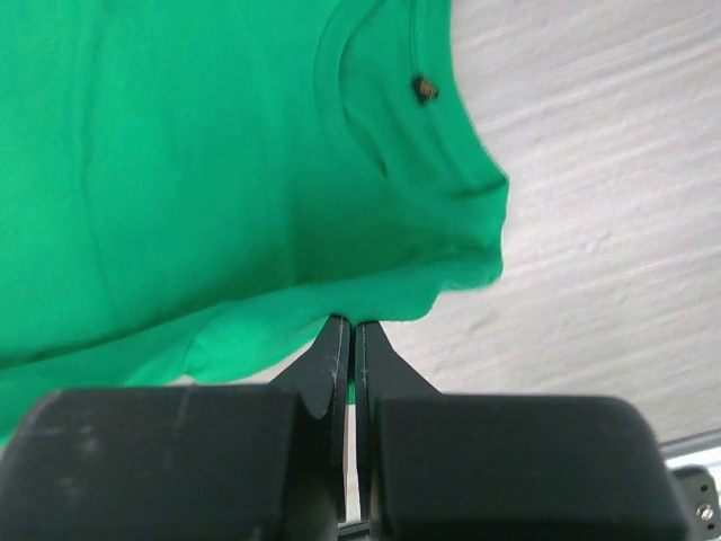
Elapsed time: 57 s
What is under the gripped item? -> A pale, streaked surface
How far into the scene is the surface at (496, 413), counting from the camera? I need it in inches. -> about 1.3 in
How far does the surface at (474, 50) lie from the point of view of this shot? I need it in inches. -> about 11.3 in
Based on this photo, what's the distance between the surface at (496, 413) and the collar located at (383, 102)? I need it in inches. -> about 11.3 in
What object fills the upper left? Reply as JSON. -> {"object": "green garment"}
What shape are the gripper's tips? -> Tapered, narrowing to a point
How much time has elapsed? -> The elapsed time is 57 s.
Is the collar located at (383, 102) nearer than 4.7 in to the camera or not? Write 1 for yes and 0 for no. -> 0
